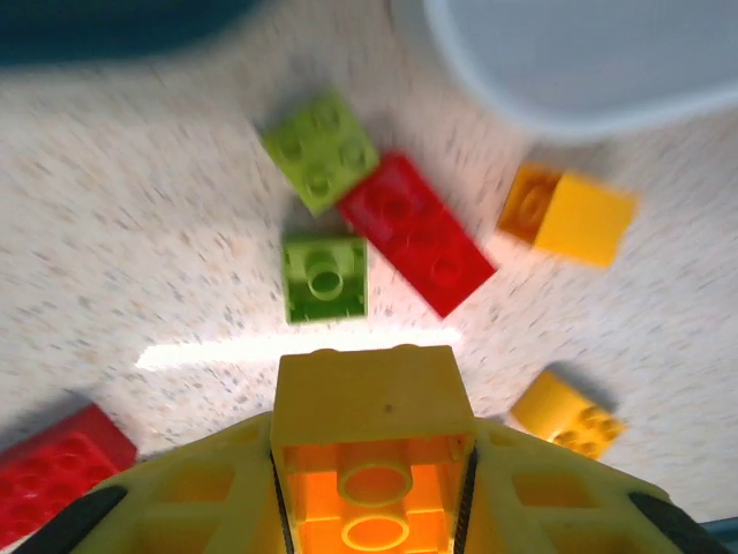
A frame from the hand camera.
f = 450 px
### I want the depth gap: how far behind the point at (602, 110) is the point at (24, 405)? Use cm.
about 5.8 centimetres

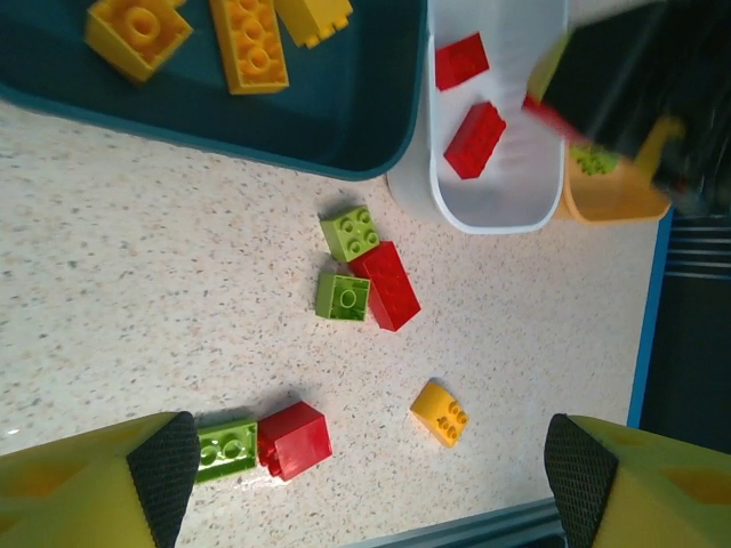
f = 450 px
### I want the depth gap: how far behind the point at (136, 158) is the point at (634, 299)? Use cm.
about 38.9 centimetres

